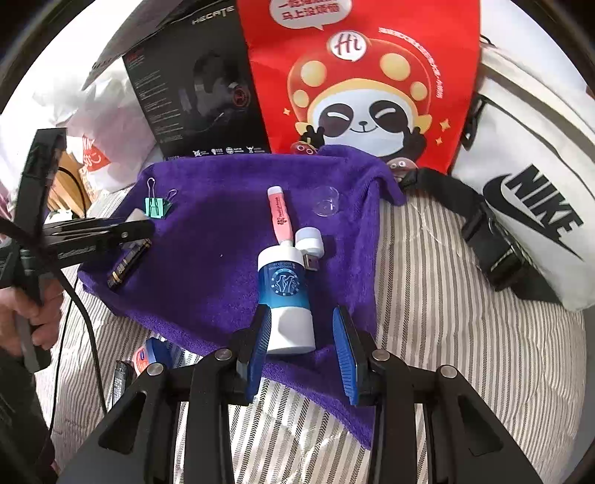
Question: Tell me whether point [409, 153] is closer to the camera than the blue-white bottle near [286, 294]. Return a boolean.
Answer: false

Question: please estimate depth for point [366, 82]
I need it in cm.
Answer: 16.8 centimetres

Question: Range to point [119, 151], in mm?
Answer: 262 millimetres

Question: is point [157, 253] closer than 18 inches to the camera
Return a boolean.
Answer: true

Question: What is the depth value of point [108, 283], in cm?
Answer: 19.8 centimetres

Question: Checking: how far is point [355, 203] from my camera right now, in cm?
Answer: 21.2 centimetres

